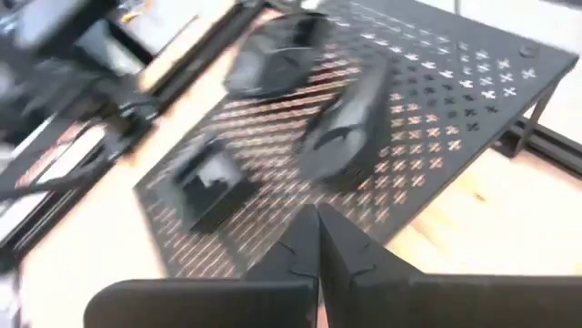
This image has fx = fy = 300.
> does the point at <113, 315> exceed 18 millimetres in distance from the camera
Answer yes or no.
Yes
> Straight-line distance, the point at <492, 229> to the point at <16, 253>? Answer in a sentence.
Going straight from the point at <492, 229> to the point at <16, 253> covers 818 millimetres.
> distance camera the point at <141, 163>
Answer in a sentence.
The photo places the point at <141, 163> at a depth of 548 millimetres.
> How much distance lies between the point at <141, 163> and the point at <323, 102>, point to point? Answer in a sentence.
The point at <141, 163> and the point at <323, 102> sit about 433 millimetres from each other.
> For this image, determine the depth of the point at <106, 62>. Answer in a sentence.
The distance between the lens and the point at <106, 62> is 830 millimetres.
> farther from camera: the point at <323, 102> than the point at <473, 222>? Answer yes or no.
No
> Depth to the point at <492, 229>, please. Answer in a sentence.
The photo places the point at <492, 229> at a depth of 271 millimetres.
